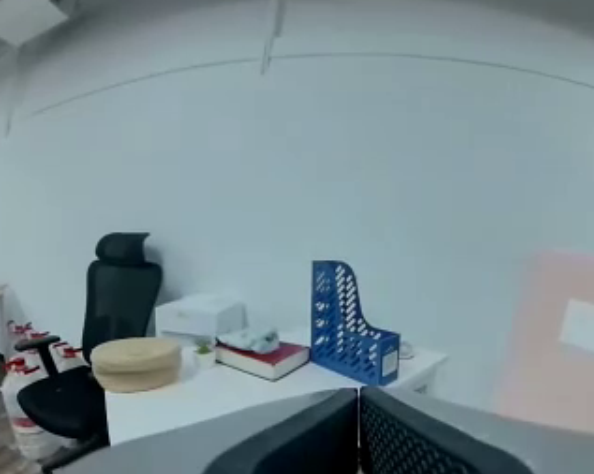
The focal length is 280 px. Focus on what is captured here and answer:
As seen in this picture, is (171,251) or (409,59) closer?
(409,59)

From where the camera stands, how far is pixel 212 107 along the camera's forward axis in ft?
5.04

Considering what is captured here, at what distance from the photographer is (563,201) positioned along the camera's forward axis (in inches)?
41.94

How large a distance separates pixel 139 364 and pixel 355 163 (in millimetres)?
1172

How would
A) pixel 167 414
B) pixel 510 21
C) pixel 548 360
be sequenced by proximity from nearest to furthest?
pixel 548 360 → pixel 167 414 → pixel 510 21

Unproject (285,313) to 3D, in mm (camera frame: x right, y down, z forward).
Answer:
(-62, 382, 1396)

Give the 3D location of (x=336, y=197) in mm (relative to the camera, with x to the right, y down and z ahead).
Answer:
(186, -192, 1353)

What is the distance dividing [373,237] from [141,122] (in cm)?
155.4

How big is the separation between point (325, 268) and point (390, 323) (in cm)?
66.3

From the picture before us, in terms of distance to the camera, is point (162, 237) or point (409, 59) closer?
point (409, 59)

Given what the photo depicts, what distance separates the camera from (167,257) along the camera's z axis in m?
1.57

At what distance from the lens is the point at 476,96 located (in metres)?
1.20

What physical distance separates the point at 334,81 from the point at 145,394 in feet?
4.98

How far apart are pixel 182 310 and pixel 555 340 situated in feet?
4.13

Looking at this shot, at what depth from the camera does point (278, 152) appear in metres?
1.43

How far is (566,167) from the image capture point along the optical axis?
3.480 ft

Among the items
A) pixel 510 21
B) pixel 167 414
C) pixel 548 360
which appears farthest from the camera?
pixel 510 21

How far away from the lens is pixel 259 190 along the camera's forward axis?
1447 millimetres

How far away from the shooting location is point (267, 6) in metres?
1.50

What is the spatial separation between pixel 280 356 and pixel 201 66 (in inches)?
65.56

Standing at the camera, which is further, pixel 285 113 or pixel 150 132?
pixel 150 132

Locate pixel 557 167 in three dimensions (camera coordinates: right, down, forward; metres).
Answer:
(1.347, -0.387, 1.076)

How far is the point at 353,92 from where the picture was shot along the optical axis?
4.439 feet
